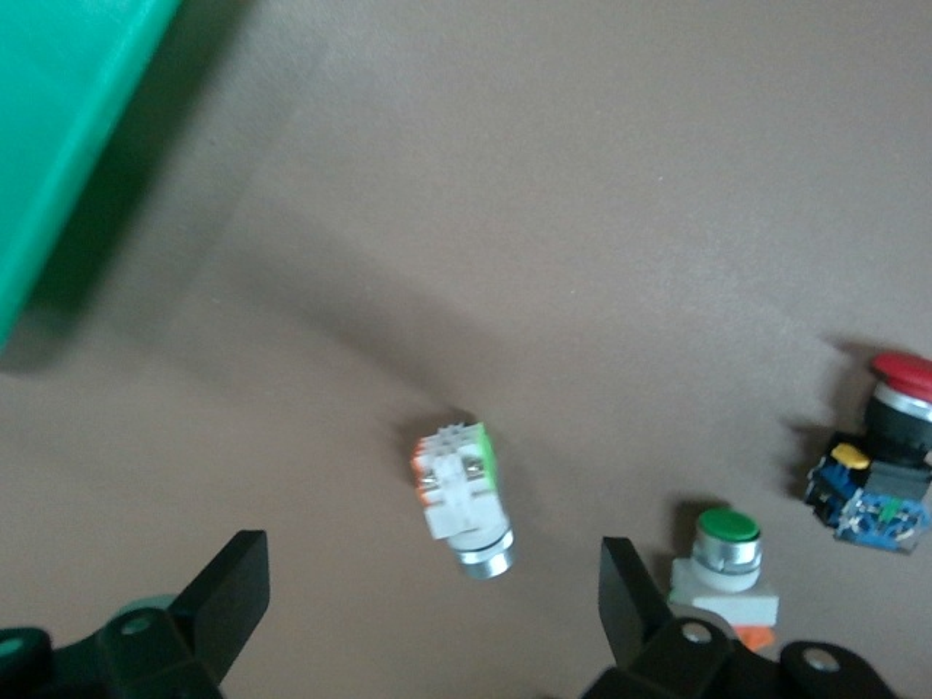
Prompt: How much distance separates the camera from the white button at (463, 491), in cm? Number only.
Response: 22.3

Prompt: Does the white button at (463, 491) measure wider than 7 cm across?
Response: No

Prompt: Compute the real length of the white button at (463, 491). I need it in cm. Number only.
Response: 6.6

